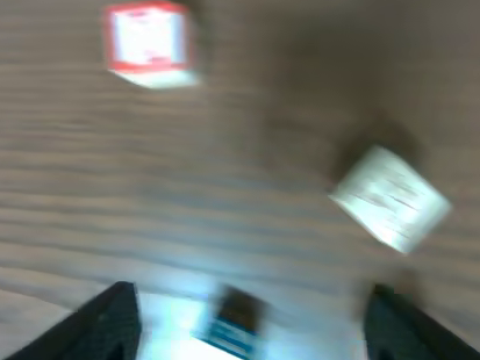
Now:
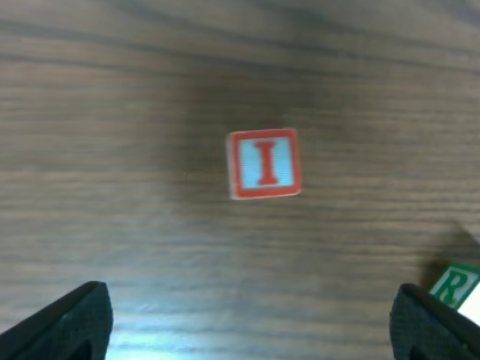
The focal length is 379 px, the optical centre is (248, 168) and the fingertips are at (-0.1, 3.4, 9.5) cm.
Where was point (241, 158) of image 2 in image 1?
[114, 31]
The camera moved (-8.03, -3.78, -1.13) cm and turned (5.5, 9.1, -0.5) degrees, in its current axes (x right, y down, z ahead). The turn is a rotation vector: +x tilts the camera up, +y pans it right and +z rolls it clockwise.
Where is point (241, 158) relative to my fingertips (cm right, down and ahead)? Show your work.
Same point in image 1: (114, 31)
Lens distortion: small
With the camera's turn undone = (114, 31) rotated by (-5.5, -9.1, 0.5) degrees = (48, 61)
Shift in x = 48 - 241 = -193 px
Pixels from centre = 48 - 248 = -200 px
Depth = (focal length · move right - pixels from centre · move ahead) / shift = (379 · (-8.03) - (-200) · (-1.13)) / (-193) = (-3043.37 - 226) / (-193) = -3269.37 / (-193) = 16.9 cm
Right of the camera = (x - centre x) · depth / focal length = (241 - 248) · 16.9 / 379 = -0.3 cm
Down from the camera = (y - centre y) · depth / focal length = (158 - 168) · 16.9 / 379 = -0.4 cm
Offset = (right, down, depth) - fingertips = (-0.3, -0.4, 16.9) - (-0.1, 3.4, 9.5) = (-0.2, -3.8, 7.4) cm
Between the fingers? no
